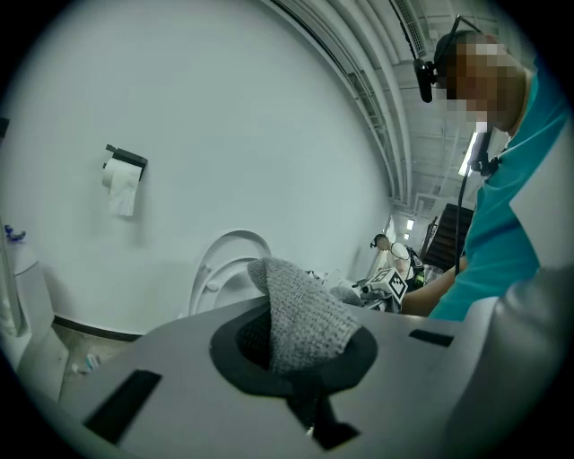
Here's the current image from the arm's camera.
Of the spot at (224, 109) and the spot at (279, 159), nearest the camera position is the spot at (224, 109).
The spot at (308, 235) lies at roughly 1178 mm from the camera.
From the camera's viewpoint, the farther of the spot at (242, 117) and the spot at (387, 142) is the spot at (387, 142).
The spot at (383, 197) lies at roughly 2384 mm from the camera.
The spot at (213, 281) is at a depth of 391 mm.
